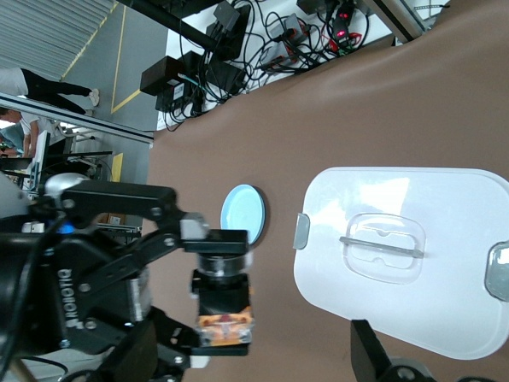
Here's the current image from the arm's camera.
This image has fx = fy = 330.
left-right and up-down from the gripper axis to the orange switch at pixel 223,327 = Left: 2.9 centimeters and down: 4.6 centimeters
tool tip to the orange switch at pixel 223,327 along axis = 9.1 centimeters
